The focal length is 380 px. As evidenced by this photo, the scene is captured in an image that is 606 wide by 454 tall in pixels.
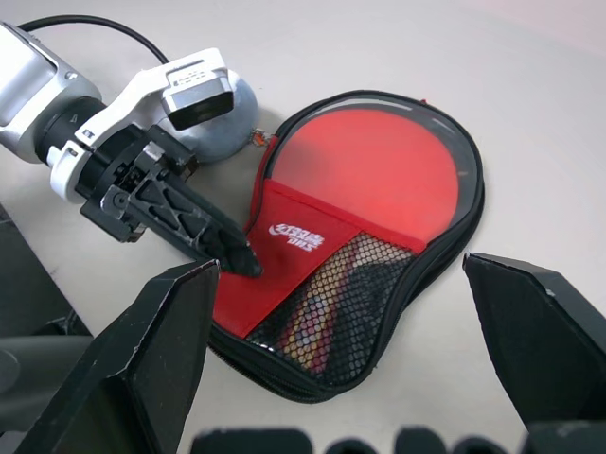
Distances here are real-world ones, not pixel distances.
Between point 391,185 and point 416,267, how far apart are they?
2.96 inches

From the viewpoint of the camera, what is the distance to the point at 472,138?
0.323 m

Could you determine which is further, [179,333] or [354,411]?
[354,411]

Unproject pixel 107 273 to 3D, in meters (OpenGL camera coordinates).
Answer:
(-0.130, -0.032, -0.254)

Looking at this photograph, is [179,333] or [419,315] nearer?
[179,333]

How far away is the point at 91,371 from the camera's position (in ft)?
0.187

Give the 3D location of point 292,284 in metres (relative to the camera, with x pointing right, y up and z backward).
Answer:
(-0.004, -0.037, -0.239)

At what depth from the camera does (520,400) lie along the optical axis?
78mm

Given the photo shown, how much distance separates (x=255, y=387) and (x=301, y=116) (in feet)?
0.749

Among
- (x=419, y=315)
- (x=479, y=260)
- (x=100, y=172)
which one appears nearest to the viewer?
(x=479, y=260)

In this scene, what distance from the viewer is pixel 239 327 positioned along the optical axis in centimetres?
22.5

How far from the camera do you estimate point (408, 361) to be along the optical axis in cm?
22.5

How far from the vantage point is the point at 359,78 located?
37.7 cm

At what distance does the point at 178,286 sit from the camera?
0.251 ft

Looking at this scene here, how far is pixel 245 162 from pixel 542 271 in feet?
0.850

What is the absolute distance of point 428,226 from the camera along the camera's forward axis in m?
0.277

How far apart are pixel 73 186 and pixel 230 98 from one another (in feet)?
0.321

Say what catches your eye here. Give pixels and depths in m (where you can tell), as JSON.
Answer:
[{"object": "table tennis paddle", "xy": [375, 170], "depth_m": 0.307}, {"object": "black mesh pocket", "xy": [331, 303]}]
